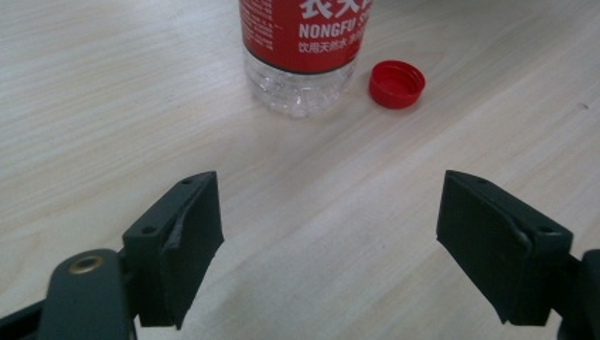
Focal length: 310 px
Q1. which one is more distant the bottle located at (300,33) or the red cap located at (396,82)
A) the red cap B) the bottle
A1. A

Q2. How wide is the red cap located at (396,82), so I know how far to open the claw?
A) 7 mm B) 3 mm C) 31 mm D) 14 mm
A2. C

